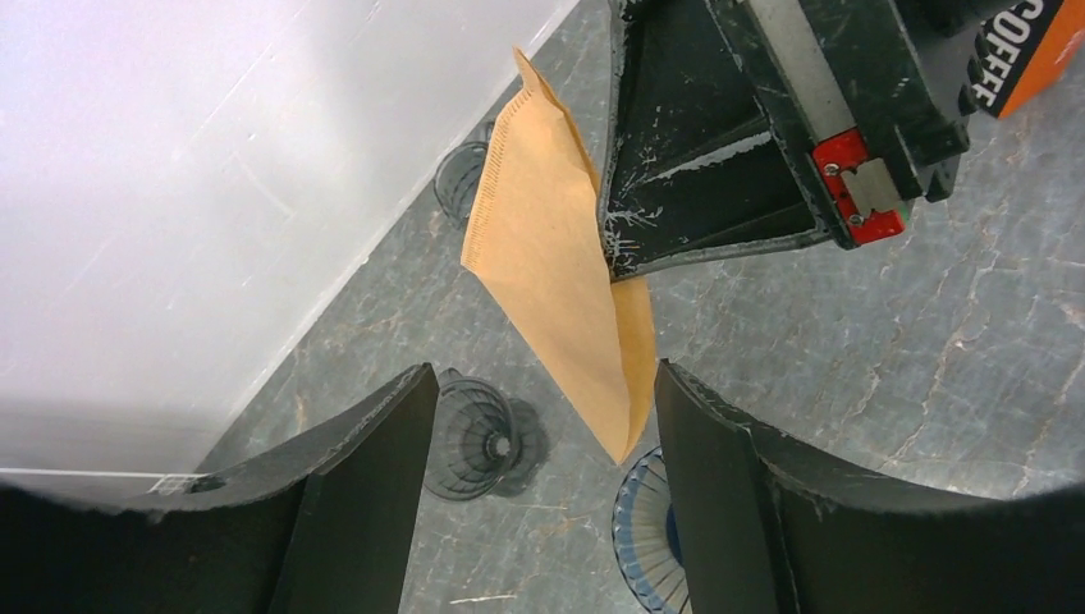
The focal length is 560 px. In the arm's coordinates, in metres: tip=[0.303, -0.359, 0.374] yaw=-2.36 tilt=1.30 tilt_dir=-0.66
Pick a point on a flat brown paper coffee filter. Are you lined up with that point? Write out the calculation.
Flat brown paper coffee filter: pixel (550, 269)
Going straight down, the gripper lands at: (607, 415)
Offset right in the image ≈ -0.007 m
Offset up in the image ≈ 0.042 m
Image right, in the arm's axes = (cos(yaw), sin(yaw)) = (cos(-2.36), sin(-2.36)) = (-0.710, -0.704)
Image up, in the arm's axes = (-sin(yaw), cos(yaw)) = (0.704, -0.710)
Move = offset right × image right + offset up × image up = -0.007 × (-0.710, -0.704) + 0.042 × (0.704, -0.710) = (0.035, -0.025) m
Goal = tip + move = (0.303, -0.359) + (0.035, -0.025) = (0.338, -0.384) m
Distance to move = √(0.035² + (-0.025)²) = 0.043 m
Lined up (within 0.02 m)? 0.043 ≥ 0.02, so no
